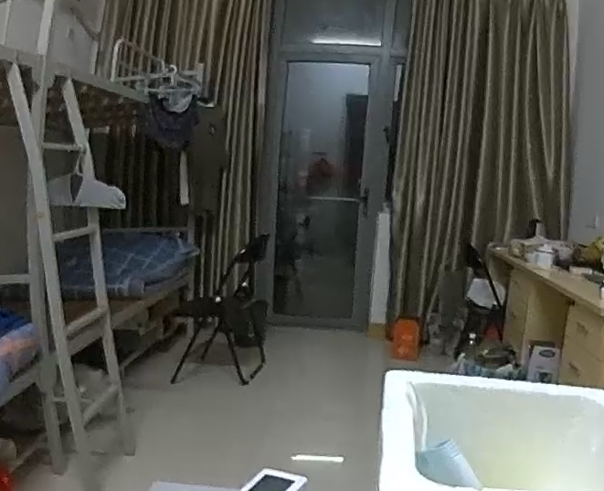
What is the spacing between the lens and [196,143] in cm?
347.0

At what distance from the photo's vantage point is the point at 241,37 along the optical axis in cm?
380.0

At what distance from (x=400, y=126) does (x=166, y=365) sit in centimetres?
216.2

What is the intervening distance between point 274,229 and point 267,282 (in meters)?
0.385

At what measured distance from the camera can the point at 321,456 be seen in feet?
6.947

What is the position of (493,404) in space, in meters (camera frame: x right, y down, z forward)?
(0.137, 0.110, 0.373)

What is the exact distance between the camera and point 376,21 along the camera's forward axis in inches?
153.77

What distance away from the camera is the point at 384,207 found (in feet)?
13.102

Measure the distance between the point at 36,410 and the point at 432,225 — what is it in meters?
2.714

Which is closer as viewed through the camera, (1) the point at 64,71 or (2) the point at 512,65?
(1) the point at 64,71

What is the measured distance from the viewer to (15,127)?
312.8cm

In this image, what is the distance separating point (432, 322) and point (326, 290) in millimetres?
861

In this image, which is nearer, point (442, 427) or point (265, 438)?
point (442, 427)

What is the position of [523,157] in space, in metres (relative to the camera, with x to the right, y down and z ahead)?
(1.483, -0.677, 3.700)

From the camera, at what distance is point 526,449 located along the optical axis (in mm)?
369

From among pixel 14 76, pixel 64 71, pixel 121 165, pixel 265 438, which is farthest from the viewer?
pixel 121 165

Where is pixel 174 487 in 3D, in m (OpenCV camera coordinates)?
(-0.135, 0.235, 0.520)

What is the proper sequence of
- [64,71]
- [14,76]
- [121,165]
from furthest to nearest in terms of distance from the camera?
[121,165] > [64,71] > [14,76]

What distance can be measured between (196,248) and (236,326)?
2.279ft

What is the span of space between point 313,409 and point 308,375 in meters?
0.478

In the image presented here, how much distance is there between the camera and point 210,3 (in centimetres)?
379.5

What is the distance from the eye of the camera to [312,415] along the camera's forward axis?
252.4cm

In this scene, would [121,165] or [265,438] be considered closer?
[265,438]
